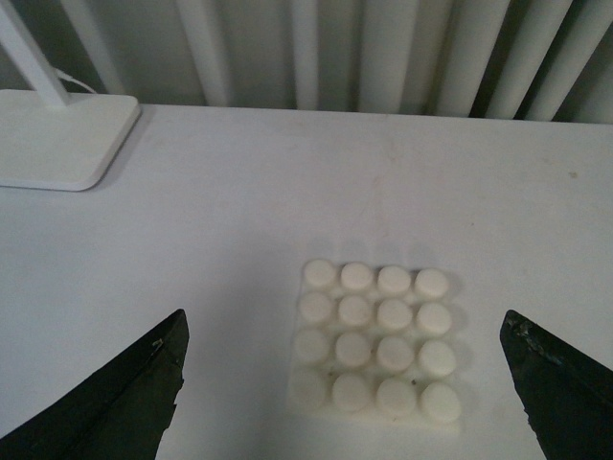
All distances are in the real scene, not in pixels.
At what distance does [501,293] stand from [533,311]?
0.027 m

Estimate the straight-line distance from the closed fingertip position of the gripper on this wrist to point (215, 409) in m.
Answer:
0.216

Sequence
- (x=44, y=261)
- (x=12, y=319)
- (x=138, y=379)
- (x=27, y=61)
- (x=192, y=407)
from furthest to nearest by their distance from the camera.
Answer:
(x=27, y=61)
(x=44, y=261)
(x=12, y=319)
(x=192, y=407)
(x=138, y=379)

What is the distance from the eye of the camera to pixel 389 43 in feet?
1.457

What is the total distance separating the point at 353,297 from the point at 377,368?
62mm

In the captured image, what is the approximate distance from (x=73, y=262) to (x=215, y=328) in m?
0.159

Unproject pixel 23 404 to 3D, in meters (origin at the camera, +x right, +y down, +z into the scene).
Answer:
(-0.209, 0.126, 0.279)

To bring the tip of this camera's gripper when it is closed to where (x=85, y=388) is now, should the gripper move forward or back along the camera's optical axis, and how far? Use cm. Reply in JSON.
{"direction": "back", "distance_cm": 3.1}

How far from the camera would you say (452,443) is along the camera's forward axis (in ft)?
0.842

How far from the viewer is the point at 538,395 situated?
0.282 feet

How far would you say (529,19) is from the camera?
1.366 feet

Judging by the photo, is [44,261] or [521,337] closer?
[521,337]

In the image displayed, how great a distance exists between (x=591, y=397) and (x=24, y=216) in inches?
18.79

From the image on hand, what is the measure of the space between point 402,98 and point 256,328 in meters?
0.378

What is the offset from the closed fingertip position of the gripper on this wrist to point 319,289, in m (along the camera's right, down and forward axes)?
(0.003, 0.026, 0.234)

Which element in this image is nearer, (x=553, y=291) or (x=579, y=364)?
(x=579, y=364)

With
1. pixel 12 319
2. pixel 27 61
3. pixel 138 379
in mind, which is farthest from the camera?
pixel 27 61

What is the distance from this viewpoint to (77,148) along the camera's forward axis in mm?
436

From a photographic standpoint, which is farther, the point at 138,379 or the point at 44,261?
the point at 44,261

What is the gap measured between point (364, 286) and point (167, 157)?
0.281 metres

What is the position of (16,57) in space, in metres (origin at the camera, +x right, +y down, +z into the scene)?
(-0.320, -0.196, 0.418)

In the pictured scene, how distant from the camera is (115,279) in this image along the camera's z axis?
1.131ft

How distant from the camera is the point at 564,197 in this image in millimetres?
396

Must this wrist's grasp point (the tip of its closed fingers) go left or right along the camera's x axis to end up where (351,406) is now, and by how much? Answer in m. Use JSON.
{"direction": "right", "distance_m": 0.023}

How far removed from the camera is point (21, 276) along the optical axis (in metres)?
0.346

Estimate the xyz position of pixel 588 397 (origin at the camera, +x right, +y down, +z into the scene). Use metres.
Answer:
(0.054, 0.031, 0.073)

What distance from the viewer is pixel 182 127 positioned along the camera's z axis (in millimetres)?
486
